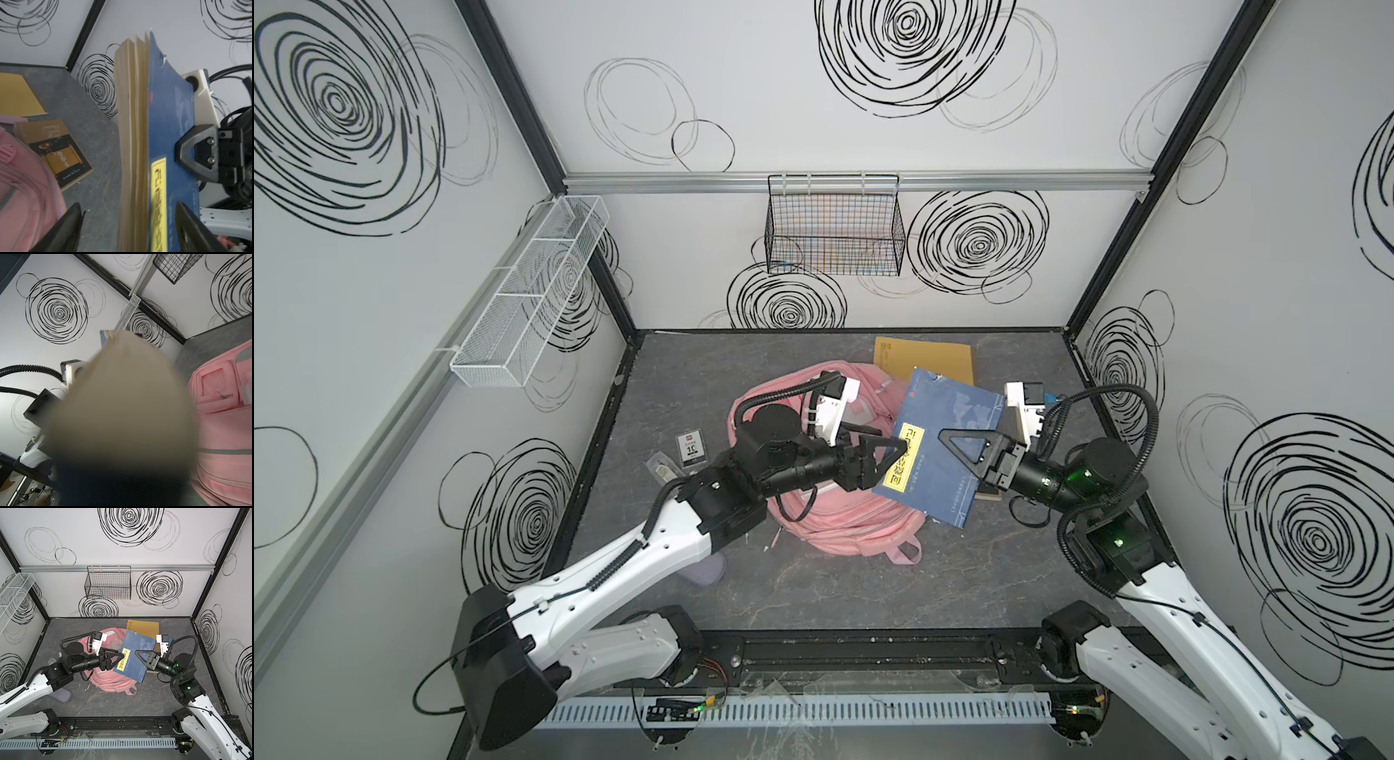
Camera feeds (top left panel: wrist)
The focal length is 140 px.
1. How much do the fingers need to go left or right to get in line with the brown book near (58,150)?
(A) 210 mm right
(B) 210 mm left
B
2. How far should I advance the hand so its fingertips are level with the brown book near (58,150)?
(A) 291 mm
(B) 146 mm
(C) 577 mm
A
